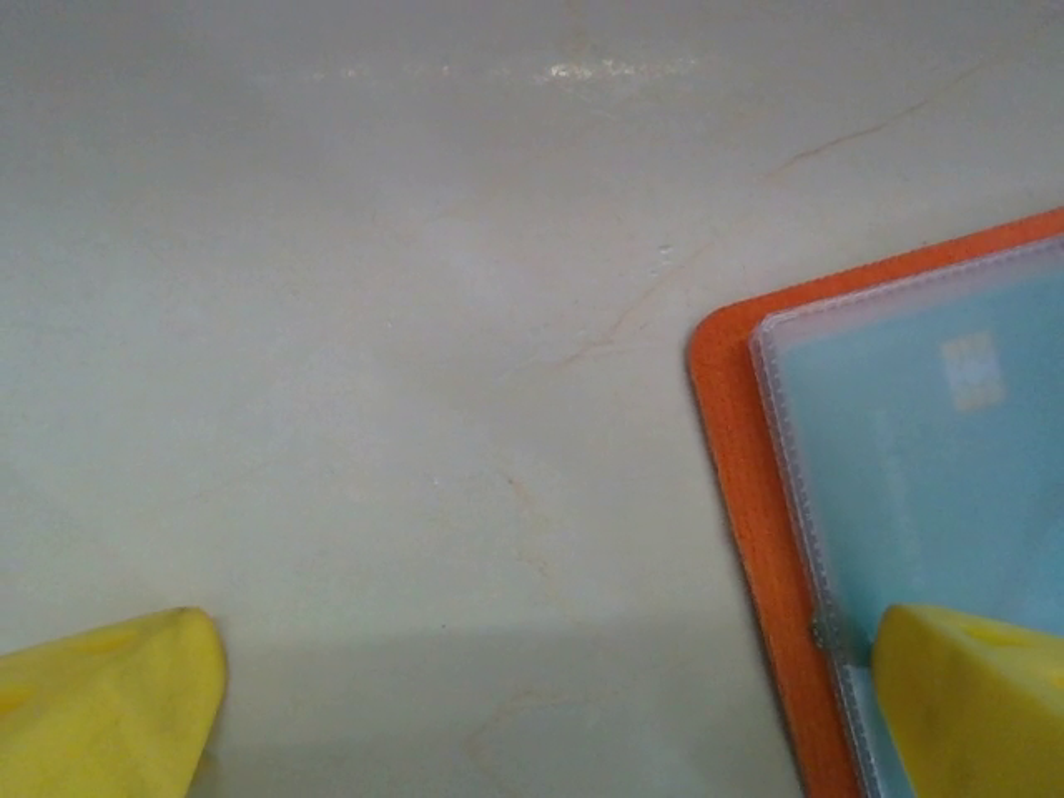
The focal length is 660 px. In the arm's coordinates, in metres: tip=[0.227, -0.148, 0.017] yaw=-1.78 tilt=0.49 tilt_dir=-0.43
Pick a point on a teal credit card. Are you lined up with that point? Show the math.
Teal credit card: at (915, 391)
Where the gripper would land: (540, 630)
Offset right in the image ≈ 0.058 m
Offset up in the image ≈ 0.035 m
Image right, in the arm's axes = (cos(yaw), sin(yaw)) = (cos(-1.78), sin(-1.78)) = (-0.208, -0.978)
Image up, in the arm's axes = (-sin(yaw), cos(yaw)) = (0.978, -0.208)
Move = offset right × image right + offset up × image up = 0.058 × (-0.208, -0.978) + 0.035 × (0.978, -0.208) = (0.022, -0.064) m
Goal = tip + move = (0.227, -0.148) + (0.022, -0.064) = (0.249, -0.212) m
Length of the move = √(0.022² + (-0.064)²) = 0.068 m
Lined up (within 0.02 m)? 0.068 ≥ 0.02, so no
